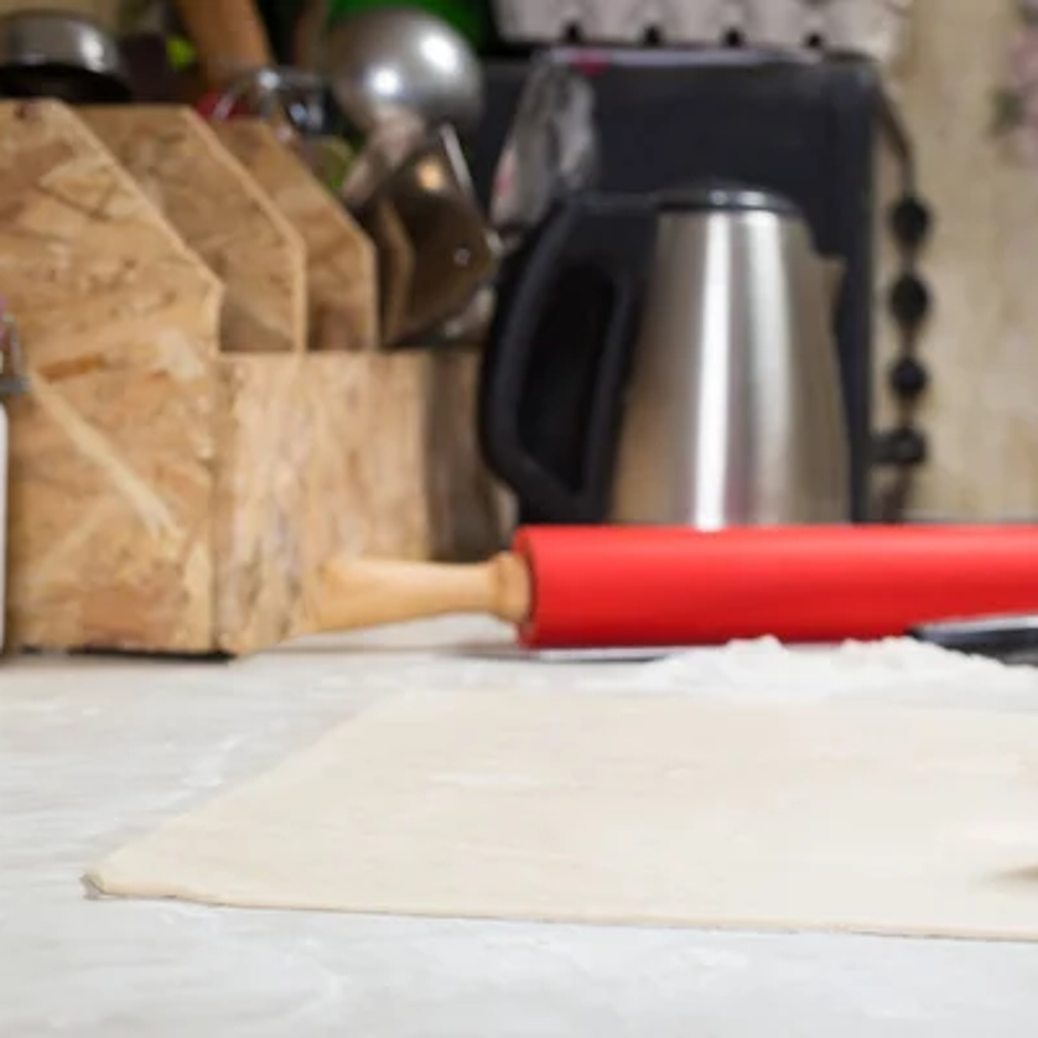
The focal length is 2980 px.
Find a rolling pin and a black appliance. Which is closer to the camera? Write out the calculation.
Rolling pin: at (720, 587), depth ≈ 130.8 cm
Black appliance: at (704, 146), depth ≈ 168.4 cm
Depths: 130.8 < 168.4
Closer to the camera: rolling pin
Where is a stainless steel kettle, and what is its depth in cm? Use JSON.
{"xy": [675, 367], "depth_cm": 151.4}
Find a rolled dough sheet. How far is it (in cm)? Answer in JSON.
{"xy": [701, 826], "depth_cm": 99.2}
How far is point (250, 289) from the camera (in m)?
1.346
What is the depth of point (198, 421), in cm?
125.2
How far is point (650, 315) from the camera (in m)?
1.535
